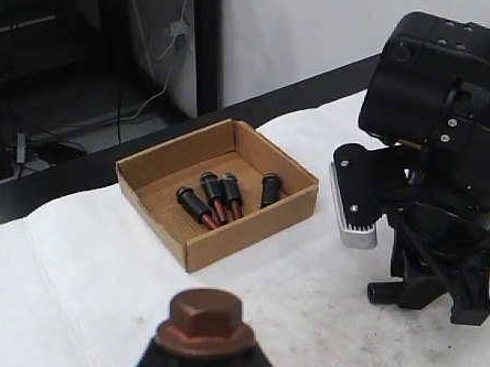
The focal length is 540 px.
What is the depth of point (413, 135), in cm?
35.8
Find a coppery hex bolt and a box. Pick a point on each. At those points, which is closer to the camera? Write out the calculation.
Coppery hex bolt: pixel (204, 326), depth: about 10.5 cm
Box: pixel (226, 147), depth: about 63.9 cm
Depths: 10.5 < 63.9
Closer: coppery hex bolt
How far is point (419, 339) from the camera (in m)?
0.443
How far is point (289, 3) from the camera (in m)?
1.270
